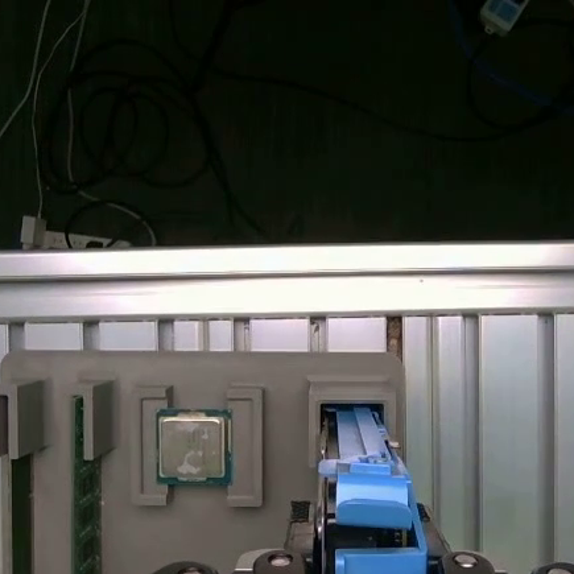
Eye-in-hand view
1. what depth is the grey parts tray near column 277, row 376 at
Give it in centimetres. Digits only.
26.7
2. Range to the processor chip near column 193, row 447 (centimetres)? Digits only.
25.5
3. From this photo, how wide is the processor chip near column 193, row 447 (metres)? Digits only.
0.037
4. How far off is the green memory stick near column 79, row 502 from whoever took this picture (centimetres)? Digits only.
24.5
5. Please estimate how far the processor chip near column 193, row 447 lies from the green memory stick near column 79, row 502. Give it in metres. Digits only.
0.058
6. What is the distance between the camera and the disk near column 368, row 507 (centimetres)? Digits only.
12.4
